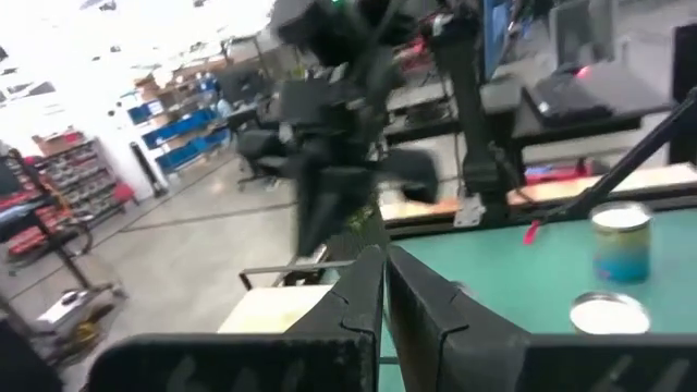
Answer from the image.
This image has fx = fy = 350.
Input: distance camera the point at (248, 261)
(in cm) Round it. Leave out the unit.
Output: 287
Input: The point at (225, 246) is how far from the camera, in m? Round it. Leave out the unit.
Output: 3.27
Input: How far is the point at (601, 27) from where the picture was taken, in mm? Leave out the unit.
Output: 2998
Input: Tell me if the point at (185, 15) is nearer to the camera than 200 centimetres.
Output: No.
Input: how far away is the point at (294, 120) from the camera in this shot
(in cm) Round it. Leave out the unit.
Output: 26
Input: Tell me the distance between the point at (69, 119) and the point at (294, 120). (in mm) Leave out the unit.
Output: 6113
